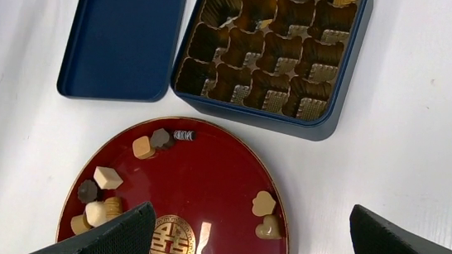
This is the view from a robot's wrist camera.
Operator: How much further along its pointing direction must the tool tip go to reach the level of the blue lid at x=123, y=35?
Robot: 37.0 centimeters
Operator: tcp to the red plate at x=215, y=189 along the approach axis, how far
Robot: 14.5 centimeters
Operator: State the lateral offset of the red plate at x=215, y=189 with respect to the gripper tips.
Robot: left: 4.6 centimeters
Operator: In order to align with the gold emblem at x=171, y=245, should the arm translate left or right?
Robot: left
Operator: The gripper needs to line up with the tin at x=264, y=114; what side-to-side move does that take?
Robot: right: 0.9 centimeters
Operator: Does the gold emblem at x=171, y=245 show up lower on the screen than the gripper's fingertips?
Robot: yes
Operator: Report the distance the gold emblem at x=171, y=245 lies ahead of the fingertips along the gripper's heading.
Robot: 9.7 centimeters
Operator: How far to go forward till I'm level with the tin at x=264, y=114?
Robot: 16.9 centimeters
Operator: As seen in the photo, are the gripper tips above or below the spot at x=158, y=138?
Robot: below
